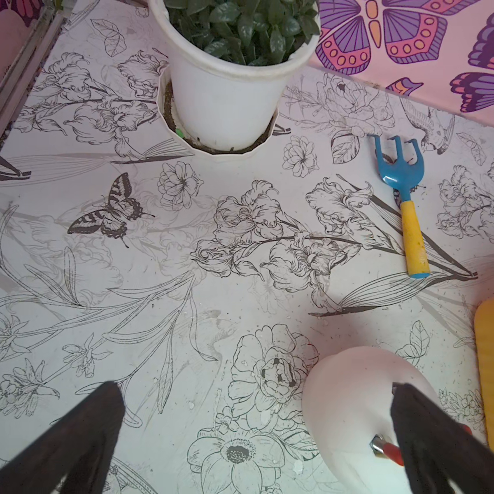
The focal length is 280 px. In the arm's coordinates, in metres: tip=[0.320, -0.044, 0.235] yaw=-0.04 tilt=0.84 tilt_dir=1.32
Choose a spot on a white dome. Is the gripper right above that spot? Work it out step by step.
White dome: at (348, 393)
Where the gripper would land: (213, 365)
Gap right in the image ≈ 0.106 m
Gap up in the image ≈ -0.019 m
Image right, in the arm's axes = (cos(yaw), sin(yaw)) = (cos(-0.04), sin(-0.04)) = (0.999, -0.040)
Image up, in the arm's axes = (-sin(yaw), cos(yaw)) = (0.040, 0.999)
Move = gap right × image right + gap up × image up = 0.106 × (0.999, -0.040) + (-0.019) × (0.040, 0.999) = (0.105, -0.023) m
New position = tip + move = (0.320, -0.044) + (0.105, -0.023) = (0.425, -0.067) m
Distance to move = √(0.105² + (-0.023)²) = 0.107 m
Lined up (within 0.02 m)? 0.107 ≥ 0.02, so no
